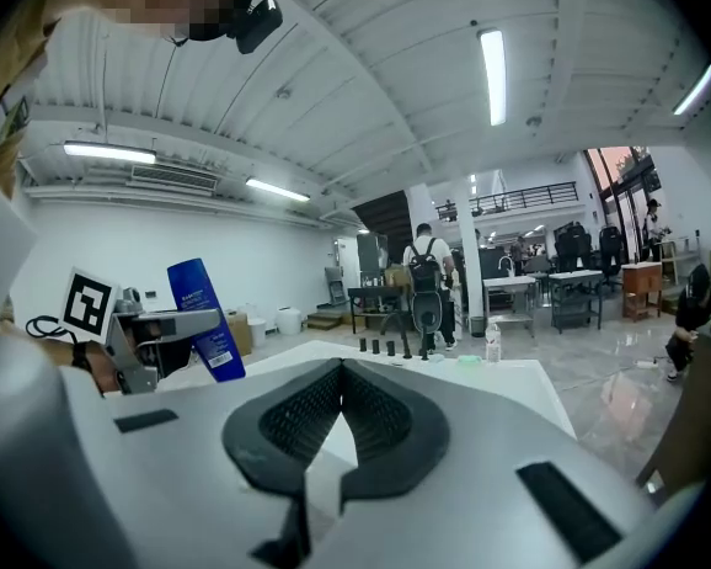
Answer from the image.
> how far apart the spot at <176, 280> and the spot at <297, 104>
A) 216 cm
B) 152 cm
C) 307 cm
A)
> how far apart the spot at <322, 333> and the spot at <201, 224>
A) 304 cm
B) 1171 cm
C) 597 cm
A)
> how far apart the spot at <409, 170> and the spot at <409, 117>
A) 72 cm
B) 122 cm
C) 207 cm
B)
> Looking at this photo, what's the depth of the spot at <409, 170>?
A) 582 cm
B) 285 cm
B)
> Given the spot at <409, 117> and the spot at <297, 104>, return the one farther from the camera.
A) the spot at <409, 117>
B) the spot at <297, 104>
A)
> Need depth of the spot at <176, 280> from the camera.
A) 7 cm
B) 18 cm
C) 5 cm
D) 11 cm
B)
